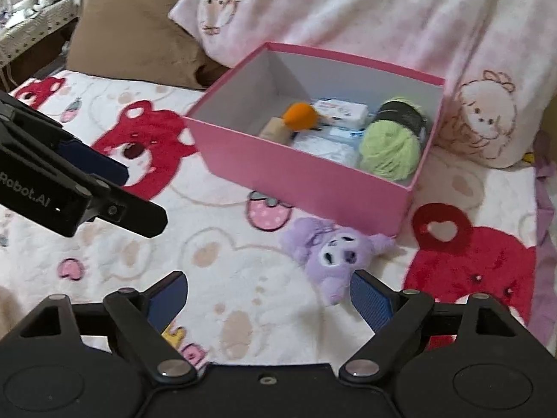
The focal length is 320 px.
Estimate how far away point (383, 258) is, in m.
0.331
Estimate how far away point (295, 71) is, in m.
0.472
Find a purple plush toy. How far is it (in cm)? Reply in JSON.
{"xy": [335, 254], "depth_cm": 31.0}
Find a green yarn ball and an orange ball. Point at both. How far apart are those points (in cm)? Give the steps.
Green yarn ball: at (390, 152), depth ≈ 35.0 cm
Orange ball: at (303, 115), depth ≈ 41.6 cm
Gap across the image ≈ 11.2 cm
Depth gap = 41.6 − 35.0 = 6.6 cm
Total distance = √(gap across the image² + depth gap²) = √(11.2² + 6.6²) = 13.0 cm
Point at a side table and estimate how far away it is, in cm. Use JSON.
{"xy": [21, 28], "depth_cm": 95.7}
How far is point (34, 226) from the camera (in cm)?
41.8
